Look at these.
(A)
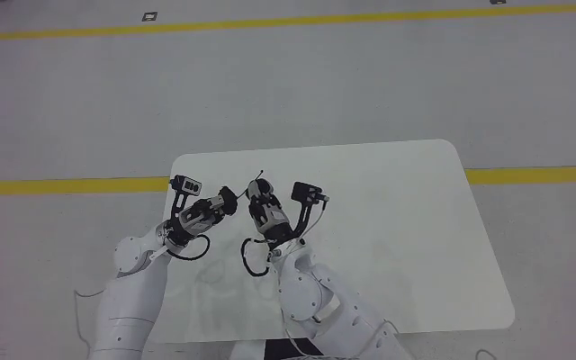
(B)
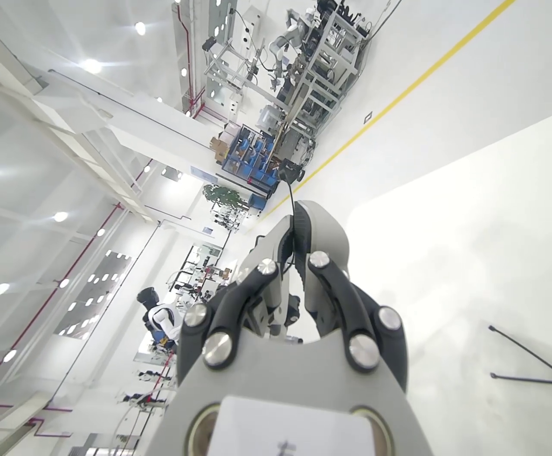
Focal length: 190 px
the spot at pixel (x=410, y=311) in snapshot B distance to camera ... 1 ft
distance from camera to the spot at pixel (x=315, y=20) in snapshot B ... 11 ft
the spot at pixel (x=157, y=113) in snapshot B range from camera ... 14 ft
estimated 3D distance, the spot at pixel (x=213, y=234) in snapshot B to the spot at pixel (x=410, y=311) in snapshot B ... 23 ft
